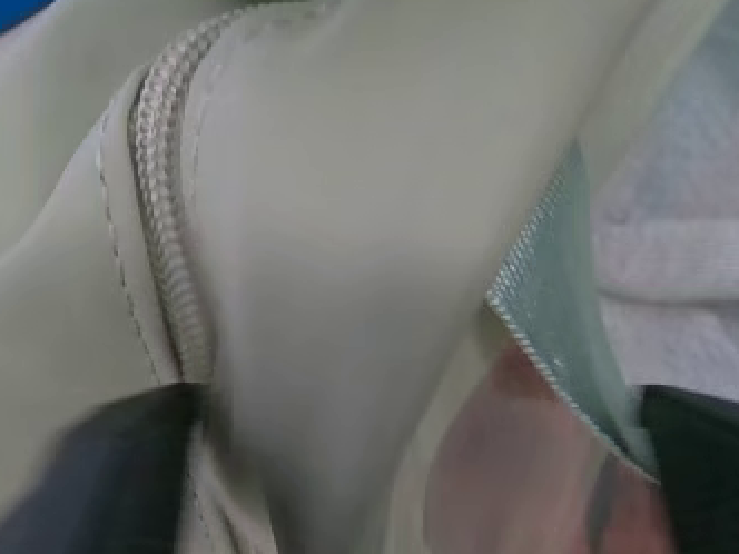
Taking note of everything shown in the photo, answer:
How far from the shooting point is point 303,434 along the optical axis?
3.40 inches

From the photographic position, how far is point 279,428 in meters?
0.088

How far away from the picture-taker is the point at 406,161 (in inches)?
3.30

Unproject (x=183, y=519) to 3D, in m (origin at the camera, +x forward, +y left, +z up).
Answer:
(0.098, 0.021, -0.028)

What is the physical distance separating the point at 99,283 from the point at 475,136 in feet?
0.143

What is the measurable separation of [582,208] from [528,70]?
1.7 centimetres

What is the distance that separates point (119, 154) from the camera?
94mm

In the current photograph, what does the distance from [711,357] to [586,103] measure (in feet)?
0.361

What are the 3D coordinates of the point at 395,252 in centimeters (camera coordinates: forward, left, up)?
(8.1, -0.2, 0.2)

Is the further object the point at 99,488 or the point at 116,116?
the point at 116,116

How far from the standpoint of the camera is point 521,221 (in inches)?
3.27

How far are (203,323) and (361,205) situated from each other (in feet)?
0.078

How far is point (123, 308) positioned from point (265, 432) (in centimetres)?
2.2

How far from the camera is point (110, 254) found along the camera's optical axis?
96mm

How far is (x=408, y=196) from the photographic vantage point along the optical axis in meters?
0.083

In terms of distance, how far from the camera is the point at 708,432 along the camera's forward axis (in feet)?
0.286

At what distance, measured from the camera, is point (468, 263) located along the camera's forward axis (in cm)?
8.0

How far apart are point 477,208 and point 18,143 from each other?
6.2cm

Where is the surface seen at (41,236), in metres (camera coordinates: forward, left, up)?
(0.099, 0.037, 0.004)
